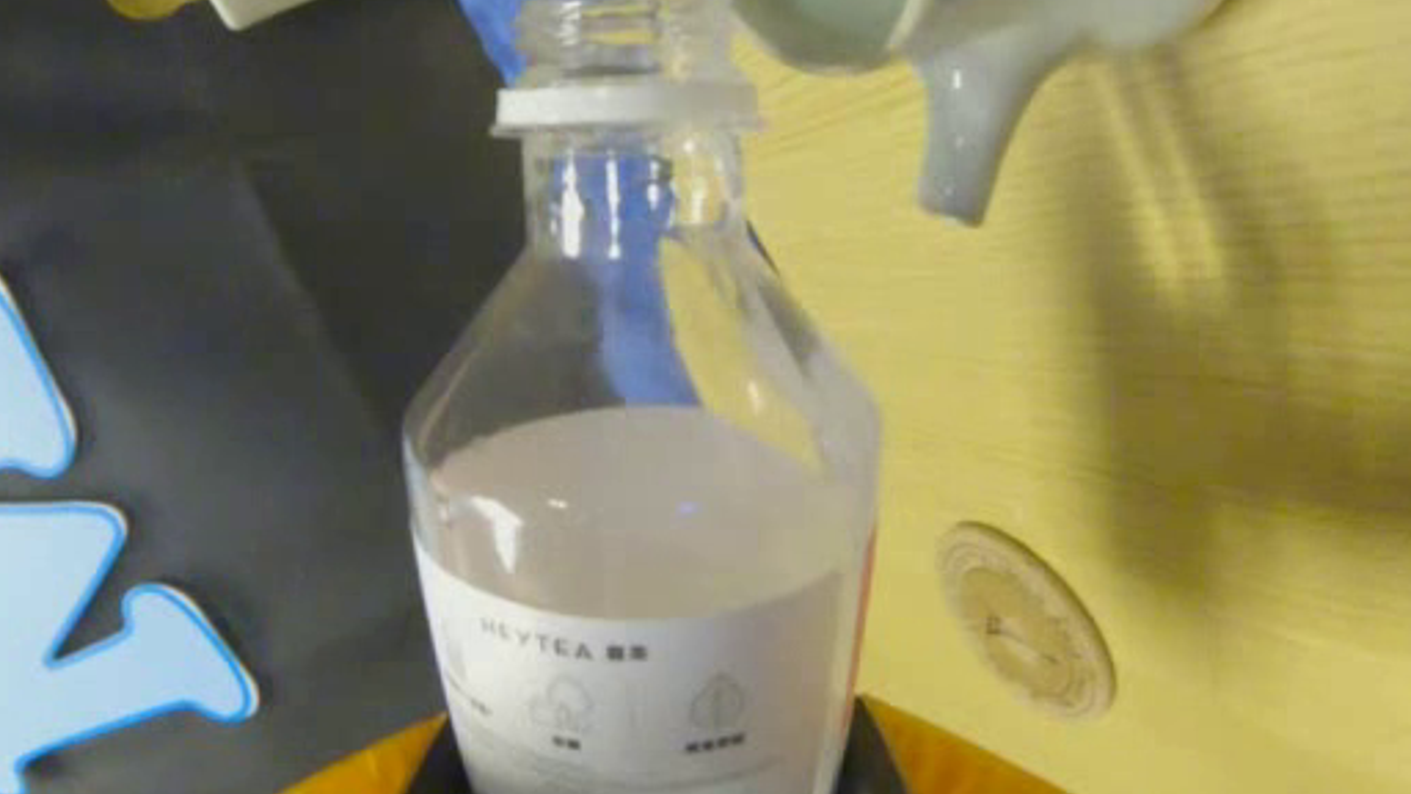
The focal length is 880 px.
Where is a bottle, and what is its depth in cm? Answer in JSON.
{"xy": [640, 580], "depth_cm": 9.0}
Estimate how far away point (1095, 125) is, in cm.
17.5
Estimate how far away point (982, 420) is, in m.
0.283
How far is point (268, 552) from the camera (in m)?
0.537
